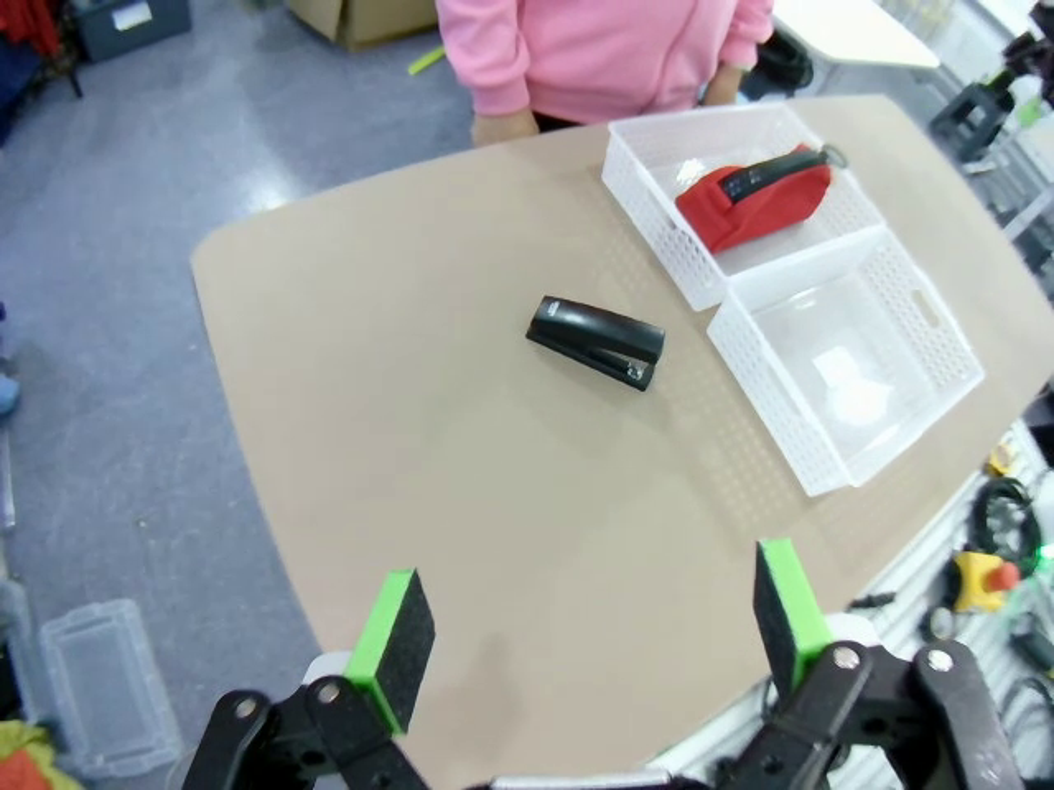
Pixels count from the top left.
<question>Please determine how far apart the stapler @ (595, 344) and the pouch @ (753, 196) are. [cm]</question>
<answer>23.1cm</answer>
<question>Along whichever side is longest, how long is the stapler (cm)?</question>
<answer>11.1cm</answer>
